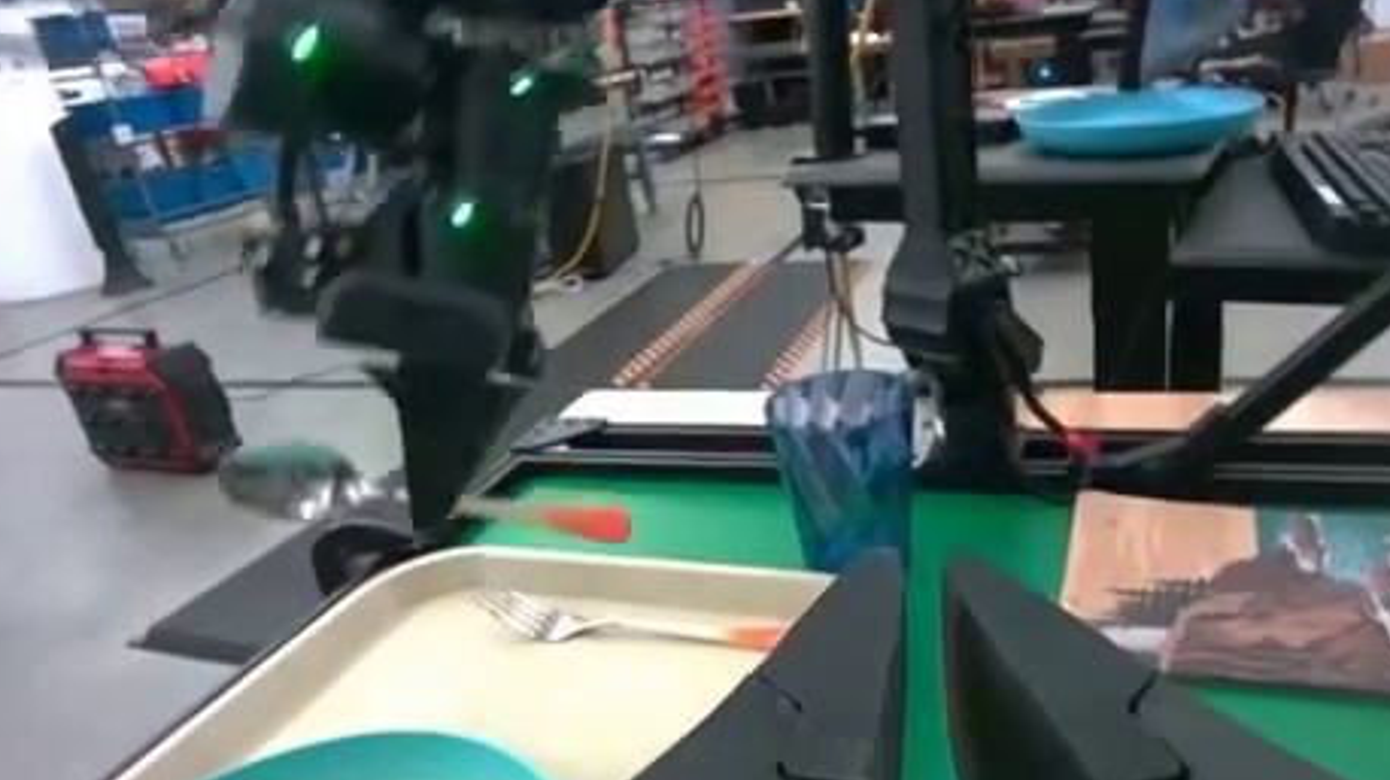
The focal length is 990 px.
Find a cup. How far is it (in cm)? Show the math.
Location: (836, 411)
Edge pixels: (781, 471), (911, 471)
Size in the image = 911 − 781 = 130 px
Physical size ≈ 7.7 cm
Distance from the camera = focal length × physical size ÷ size in the image = 990 × 7.7 ÷ 130 = 58.6 cm
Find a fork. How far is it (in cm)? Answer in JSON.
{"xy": [544, 623], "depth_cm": 59.5}
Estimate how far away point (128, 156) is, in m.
5.158
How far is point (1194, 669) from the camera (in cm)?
48.6
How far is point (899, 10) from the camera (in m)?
0.562
